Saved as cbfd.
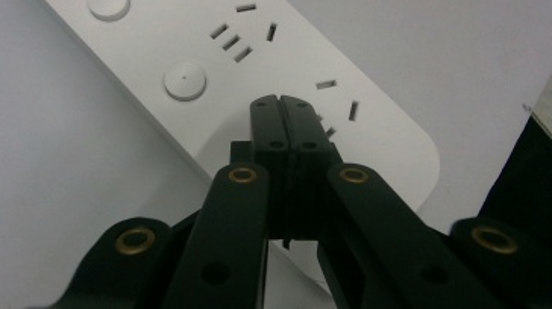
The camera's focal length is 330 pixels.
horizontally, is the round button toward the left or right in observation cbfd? left
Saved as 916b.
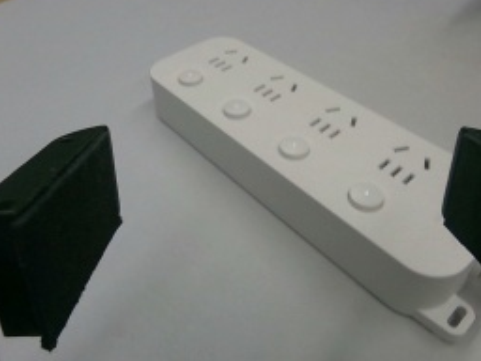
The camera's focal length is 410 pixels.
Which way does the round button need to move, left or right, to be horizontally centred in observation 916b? left
